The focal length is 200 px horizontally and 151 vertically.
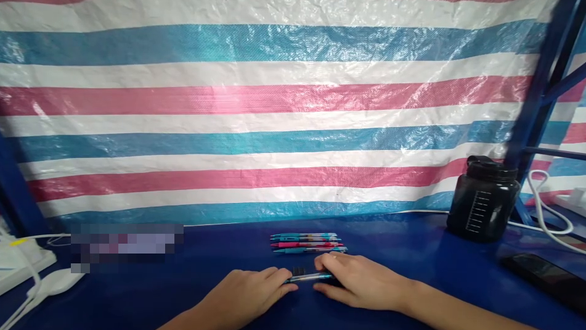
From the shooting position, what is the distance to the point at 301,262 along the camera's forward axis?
373 mm

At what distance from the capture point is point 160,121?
0.46 metres

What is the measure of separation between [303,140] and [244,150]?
0.503ft

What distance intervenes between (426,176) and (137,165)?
0.75 m

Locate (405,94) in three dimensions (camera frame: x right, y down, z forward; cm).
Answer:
(26.8, -22.2, 44.2)

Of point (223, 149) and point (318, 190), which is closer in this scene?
point (223, 149)

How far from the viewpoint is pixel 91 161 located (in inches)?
19.63

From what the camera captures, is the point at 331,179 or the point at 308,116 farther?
the point at 331,179

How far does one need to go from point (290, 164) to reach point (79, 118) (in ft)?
1.68

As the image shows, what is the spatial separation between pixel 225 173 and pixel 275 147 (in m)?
0.17

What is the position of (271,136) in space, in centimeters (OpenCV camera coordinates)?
(-5.2, -9.1, 47.5)

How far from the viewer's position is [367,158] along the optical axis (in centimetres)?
51.9

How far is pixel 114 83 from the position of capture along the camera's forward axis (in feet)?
1.41

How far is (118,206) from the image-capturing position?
22.43 inches

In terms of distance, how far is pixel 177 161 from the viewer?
52.5cm

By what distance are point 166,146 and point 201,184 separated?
0.524 ft

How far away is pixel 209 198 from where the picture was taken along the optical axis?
22.37 inches

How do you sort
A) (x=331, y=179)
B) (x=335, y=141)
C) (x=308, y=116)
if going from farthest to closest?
(x=331, y=179) → (x=335, y=141) → (x=308, y=116)

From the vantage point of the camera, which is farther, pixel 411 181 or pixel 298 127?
pixel 411 181

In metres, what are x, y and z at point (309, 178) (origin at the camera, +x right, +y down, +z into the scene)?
(0.045, 0.048, 0.542)

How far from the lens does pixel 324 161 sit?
0.52m

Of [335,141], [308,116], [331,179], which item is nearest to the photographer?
[308,116]

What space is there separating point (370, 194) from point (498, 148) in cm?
37.7
